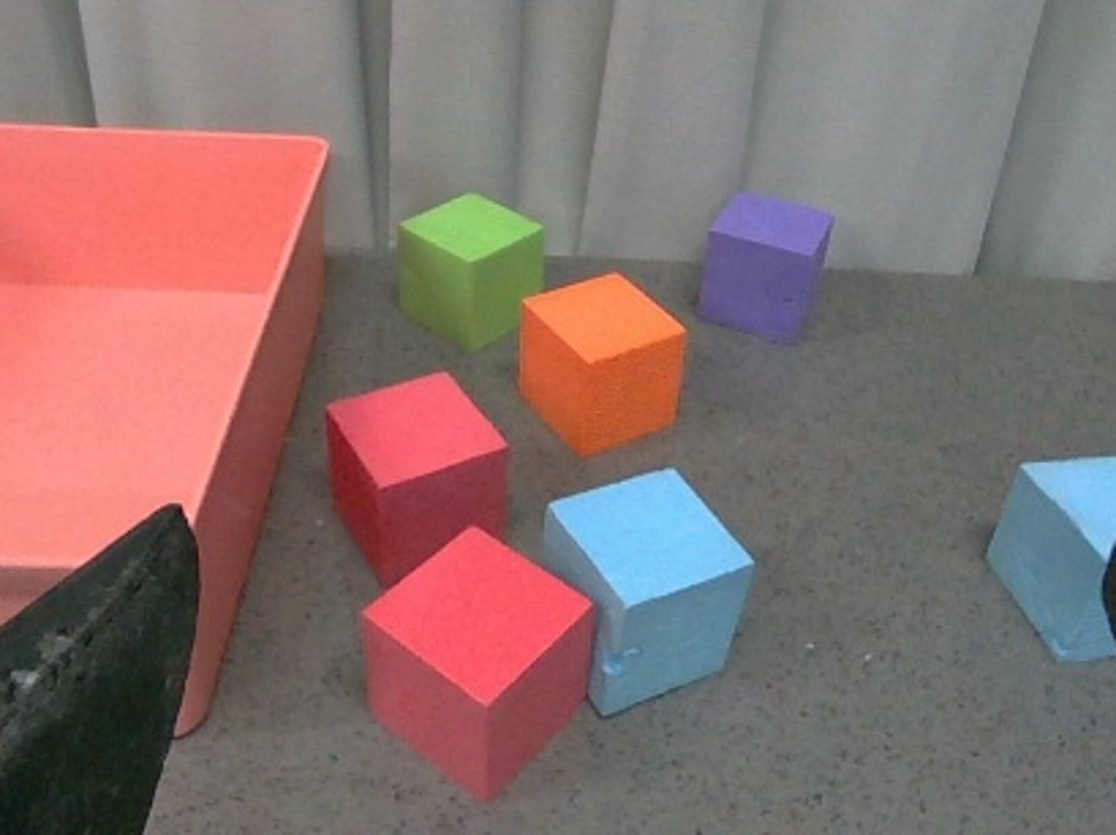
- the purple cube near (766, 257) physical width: 2.6 in.
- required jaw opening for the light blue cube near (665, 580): 2.4 in.
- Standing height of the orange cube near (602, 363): 2.3 in.
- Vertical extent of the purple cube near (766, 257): 2.6 in.
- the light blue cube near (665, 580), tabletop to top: 2.5 in.
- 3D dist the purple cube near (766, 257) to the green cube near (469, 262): 6.7 in.
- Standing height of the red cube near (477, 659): 2.4 in.
